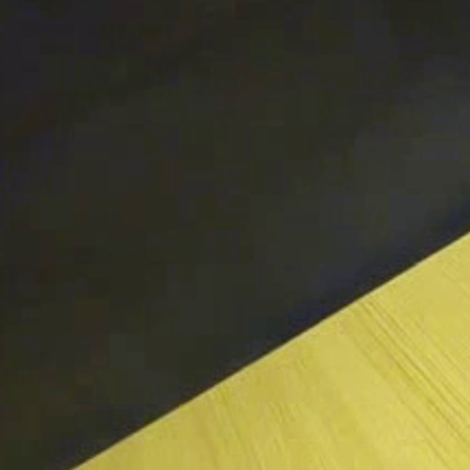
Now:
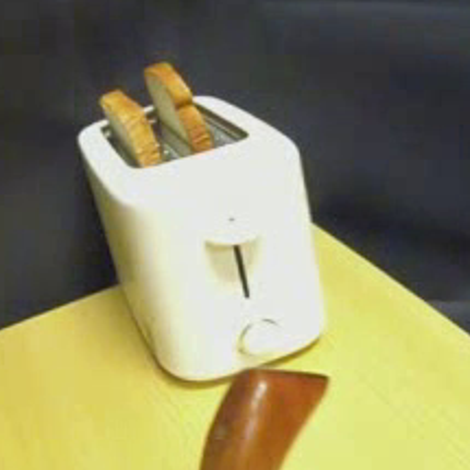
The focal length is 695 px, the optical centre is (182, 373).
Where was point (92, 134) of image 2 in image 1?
out of view
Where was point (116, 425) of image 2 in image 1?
out of view
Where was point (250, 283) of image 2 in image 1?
out of view
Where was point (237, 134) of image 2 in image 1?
out of view
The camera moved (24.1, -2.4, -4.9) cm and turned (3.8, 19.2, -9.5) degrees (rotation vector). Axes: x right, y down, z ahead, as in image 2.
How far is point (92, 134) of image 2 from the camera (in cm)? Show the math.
Match in image 1: out of view, so can't triangulate
Depth by eye ≈ 50.2 cm
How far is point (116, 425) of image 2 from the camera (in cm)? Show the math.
Match in image 1: out of view, so can't triangulate
Depth by eye ≈ 48.1 cm
